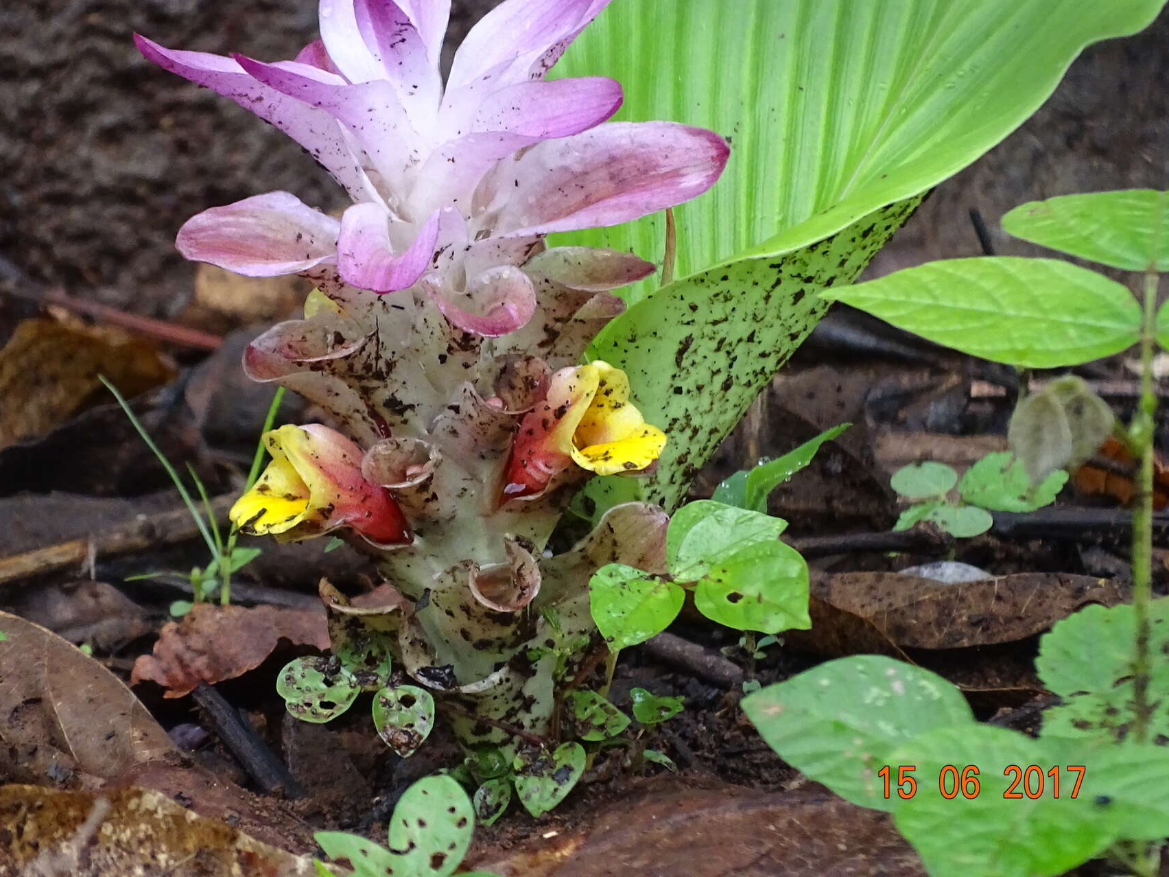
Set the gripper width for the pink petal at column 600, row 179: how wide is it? approximately 1.7 centimetres
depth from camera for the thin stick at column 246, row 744 approximately 41.7 centimetres
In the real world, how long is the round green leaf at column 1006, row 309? approximately 5.1 centimetres
